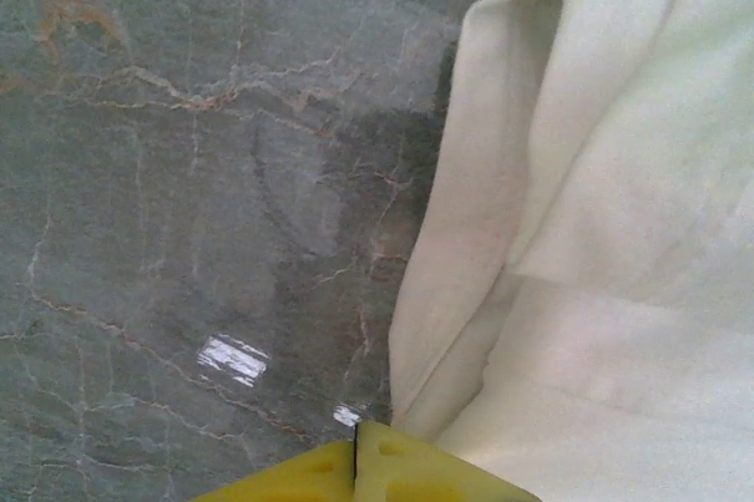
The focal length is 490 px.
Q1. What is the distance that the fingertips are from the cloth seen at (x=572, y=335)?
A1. 0.052 m

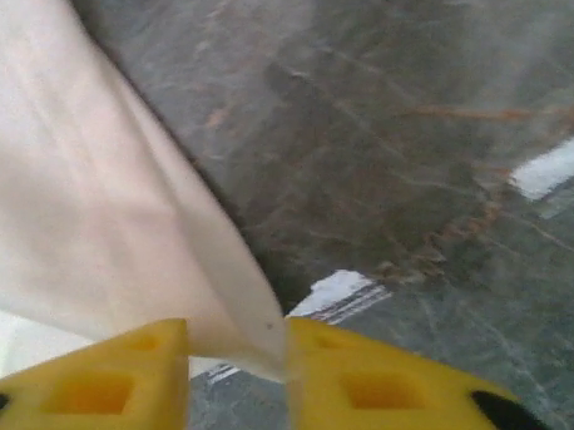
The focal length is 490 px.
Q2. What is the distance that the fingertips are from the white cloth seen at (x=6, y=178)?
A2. 0.072 m

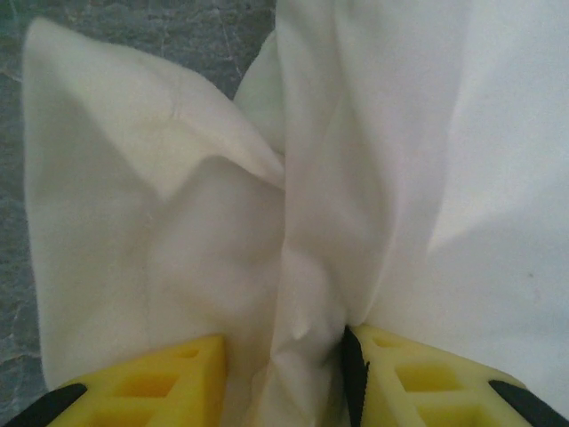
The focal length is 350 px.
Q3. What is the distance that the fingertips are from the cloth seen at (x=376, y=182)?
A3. 0.052 m

